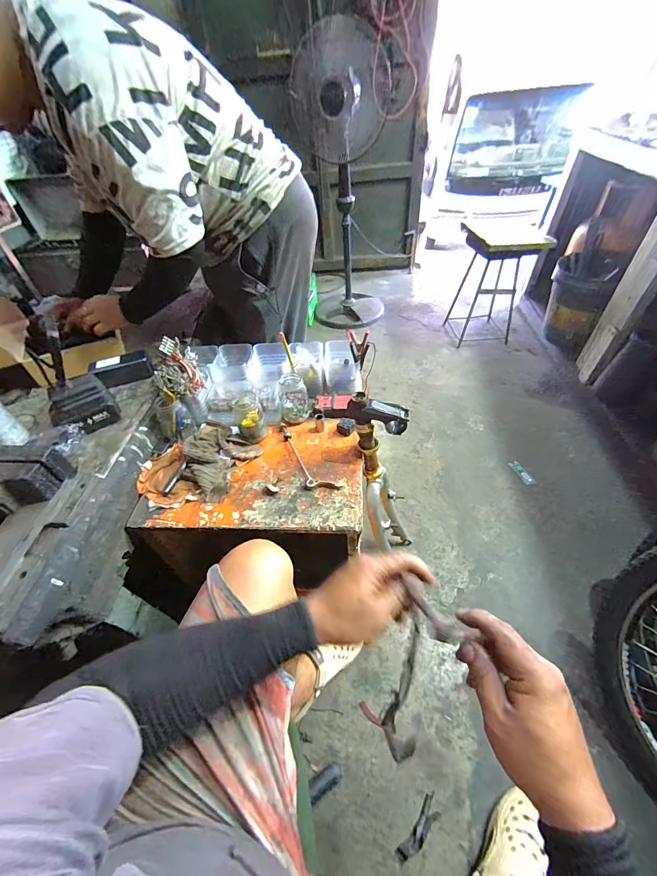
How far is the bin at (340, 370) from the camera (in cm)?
85.7
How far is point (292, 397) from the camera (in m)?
0.755
